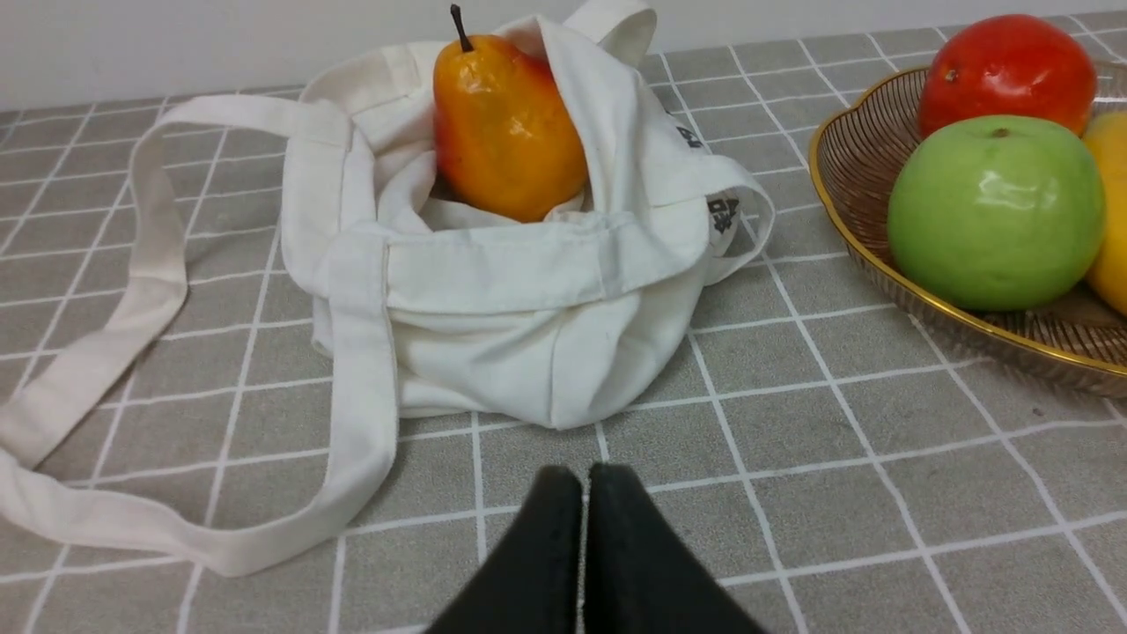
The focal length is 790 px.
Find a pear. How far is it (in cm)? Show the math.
Pixel: (506, 124)
Endpoints: (435, 115), (568, 112)
Apparent size = √((568 - 435)² + (115 - 112)²) = 133 px
Actual size ≈ 6.2 cm
Depth = focal length × actual size / apparent size = 790 × 6.2 / 133 = 36.8 cm
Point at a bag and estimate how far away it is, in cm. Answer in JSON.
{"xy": [528, 327], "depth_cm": 29.2}
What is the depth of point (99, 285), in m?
0.38
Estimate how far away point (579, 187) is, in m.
0.38
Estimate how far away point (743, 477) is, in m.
0.29
